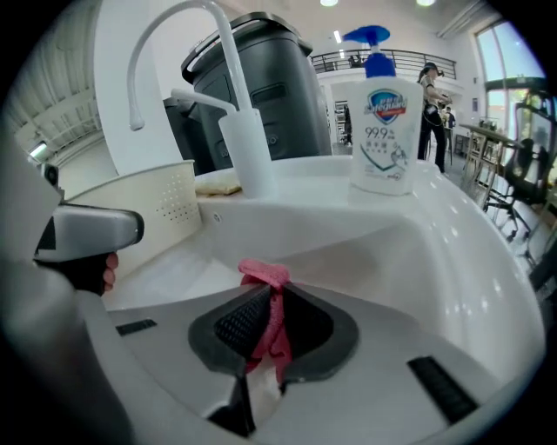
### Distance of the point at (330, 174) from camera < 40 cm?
yes

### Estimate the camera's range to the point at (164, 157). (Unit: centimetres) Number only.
37.5

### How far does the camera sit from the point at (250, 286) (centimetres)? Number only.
10.1

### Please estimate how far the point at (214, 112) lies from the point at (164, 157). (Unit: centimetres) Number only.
27.7

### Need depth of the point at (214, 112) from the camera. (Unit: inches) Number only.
16.8

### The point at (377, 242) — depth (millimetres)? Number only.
114

